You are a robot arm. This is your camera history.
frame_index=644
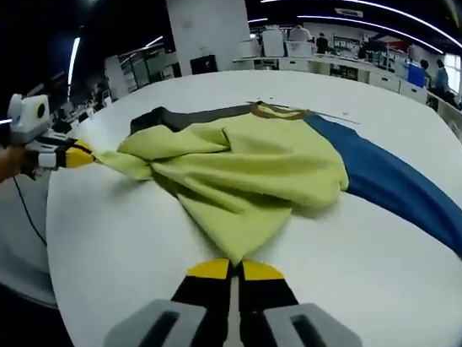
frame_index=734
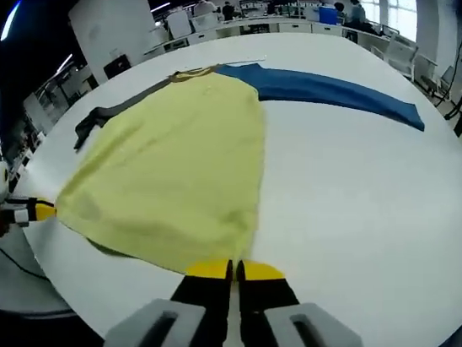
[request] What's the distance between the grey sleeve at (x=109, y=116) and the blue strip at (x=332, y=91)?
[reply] 48.3 cm
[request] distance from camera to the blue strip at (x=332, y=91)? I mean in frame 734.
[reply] 23.1 cm
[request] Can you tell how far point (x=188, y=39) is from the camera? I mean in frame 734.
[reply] 175.8 cm
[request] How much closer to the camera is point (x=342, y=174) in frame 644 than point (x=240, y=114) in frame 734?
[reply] 4.4 cm
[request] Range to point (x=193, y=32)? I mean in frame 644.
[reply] 221.3 cm
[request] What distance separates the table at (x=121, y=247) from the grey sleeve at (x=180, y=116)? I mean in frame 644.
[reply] 34.4 cm
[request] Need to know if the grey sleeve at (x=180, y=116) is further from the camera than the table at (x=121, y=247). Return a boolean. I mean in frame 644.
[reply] true
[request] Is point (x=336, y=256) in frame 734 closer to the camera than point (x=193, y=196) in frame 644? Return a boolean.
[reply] true
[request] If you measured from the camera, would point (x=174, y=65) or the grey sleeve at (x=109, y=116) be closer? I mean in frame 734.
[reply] the grey sleeve at (x=109, y=116)
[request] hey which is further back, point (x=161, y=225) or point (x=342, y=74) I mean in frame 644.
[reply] point (x=342, y=74)
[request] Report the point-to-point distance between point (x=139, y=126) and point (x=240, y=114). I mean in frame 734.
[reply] 18.1 cm
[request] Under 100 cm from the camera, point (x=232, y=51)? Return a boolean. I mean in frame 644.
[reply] false
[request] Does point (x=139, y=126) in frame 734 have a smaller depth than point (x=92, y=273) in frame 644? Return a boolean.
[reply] false
